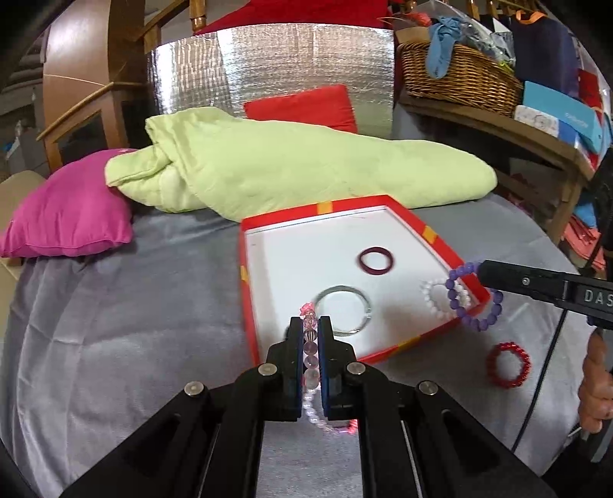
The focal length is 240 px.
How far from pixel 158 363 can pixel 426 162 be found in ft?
1.858

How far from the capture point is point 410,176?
0.404 meters

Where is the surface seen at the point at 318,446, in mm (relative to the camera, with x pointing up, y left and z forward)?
(-150, -11, 149)

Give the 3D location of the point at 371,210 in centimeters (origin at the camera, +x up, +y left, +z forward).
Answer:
(9.6, -11.8, 40.9)

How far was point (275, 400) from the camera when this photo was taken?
0.071 meters

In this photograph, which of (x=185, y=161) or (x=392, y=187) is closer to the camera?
(x=185, y=161)

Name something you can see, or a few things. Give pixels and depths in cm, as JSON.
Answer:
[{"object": "pink beads", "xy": [309, 345], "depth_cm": 11.8}]

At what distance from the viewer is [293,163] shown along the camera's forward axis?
1.213ft

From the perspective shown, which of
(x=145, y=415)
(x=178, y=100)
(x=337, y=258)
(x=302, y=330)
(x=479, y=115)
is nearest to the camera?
(x=302, y=330)

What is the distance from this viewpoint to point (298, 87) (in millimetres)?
746

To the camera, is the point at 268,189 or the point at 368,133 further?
the point at 368,133

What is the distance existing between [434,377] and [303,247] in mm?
244

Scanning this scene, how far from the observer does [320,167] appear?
0.382m

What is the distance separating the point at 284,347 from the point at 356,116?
3.299ft

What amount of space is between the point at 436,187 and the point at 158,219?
57.0 cm

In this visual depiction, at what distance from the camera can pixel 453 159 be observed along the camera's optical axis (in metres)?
0.420

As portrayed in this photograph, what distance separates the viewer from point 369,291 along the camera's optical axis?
270 millimetres

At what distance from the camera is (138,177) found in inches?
12.96
